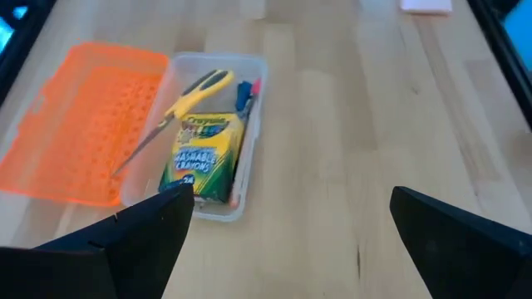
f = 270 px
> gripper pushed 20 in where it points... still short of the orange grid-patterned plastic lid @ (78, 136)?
No
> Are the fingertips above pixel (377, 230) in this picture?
Yes
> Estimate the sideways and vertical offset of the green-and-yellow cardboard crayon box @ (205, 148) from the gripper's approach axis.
Left by 3.1 in / down by 1.6 in
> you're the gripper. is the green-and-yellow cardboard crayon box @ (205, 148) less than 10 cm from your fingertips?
No
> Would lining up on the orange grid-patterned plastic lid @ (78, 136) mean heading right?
No
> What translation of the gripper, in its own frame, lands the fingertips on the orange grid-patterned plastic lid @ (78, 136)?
Left by 10.1 in / down by 1.7 in / forward by 9.3 in
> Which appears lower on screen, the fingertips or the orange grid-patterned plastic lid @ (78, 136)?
The fingertips
